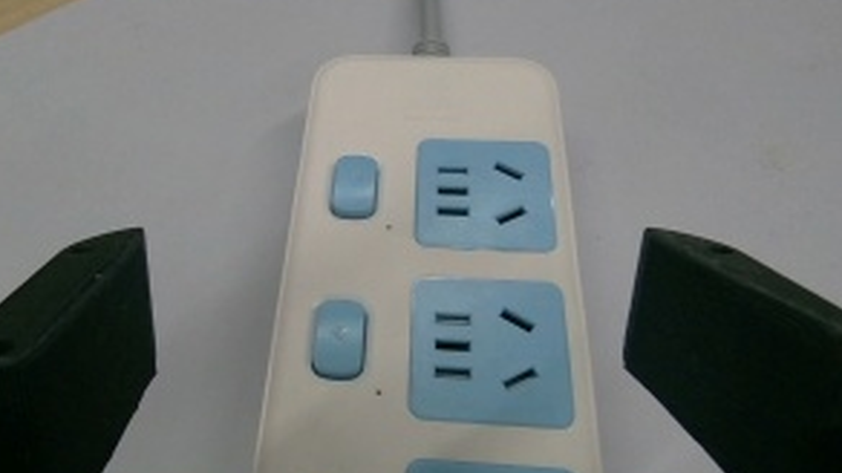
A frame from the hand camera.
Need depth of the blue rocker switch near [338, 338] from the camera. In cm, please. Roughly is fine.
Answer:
around 14 centimeters
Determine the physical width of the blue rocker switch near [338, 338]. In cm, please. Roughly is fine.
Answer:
around 1 centimeter
